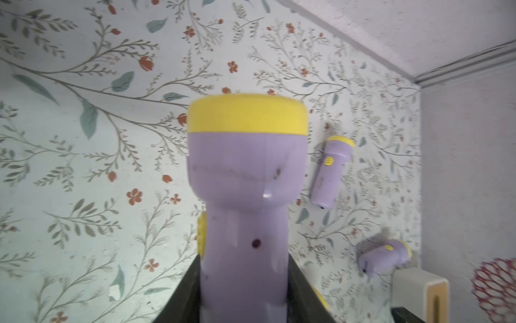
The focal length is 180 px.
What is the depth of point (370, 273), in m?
0.362
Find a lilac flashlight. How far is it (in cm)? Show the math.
Pixel: (339, 145)
Edges: (320, 207), (342, 136)
Size in the image = sqrt((342 - 320)^2 + (207 - 136)^2) = 74 px
Physical size ≈ 12.2 cm
Distance from the camera = focal length * physical size / size in the image = 180 * 12.2 / 74 = 29.7 cm
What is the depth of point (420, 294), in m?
0.394
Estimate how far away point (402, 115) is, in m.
0.442
